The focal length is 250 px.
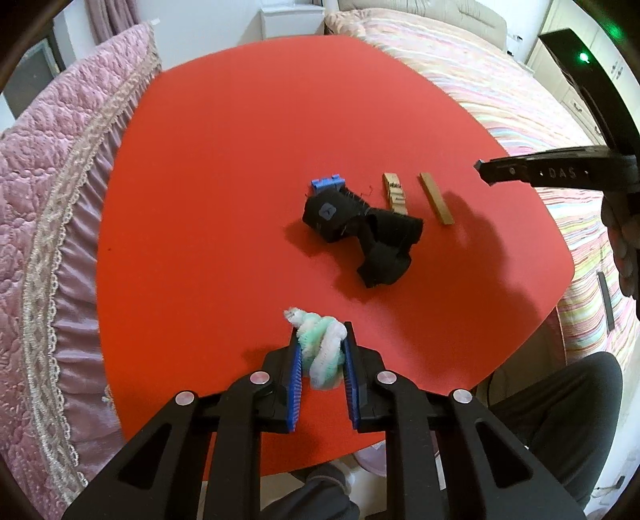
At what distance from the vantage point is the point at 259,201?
0.638ft

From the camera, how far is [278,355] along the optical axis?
0.10m

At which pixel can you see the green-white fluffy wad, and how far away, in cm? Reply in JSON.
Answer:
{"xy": [320, 348], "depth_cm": 10.0}

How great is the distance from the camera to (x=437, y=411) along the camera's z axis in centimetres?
6.7

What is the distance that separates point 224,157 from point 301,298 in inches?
6.45

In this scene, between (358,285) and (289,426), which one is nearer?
(289,426)

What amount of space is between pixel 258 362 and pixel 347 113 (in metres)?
0.28

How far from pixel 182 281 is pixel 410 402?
0.17 m

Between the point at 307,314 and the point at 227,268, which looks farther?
the point at 227,268

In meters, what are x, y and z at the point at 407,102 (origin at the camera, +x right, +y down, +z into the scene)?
(0.120, -0.241, 0.276)

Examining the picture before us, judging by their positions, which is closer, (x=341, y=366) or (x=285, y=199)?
(x=341, y=366)

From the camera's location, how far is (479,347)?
15.6cm

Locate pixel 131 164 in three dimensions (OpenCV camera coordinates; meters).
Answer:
(-0.236, -0.132, 0.214)

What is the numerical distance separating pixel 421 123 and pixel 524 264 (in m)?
0.21

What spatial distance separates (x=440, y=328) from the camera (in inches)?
6.36

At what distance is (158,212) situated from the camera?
18.8 cm

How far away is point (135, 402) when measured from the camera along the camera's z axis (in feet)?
0.41

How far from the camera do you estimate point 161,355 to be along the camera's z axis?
0.14 m
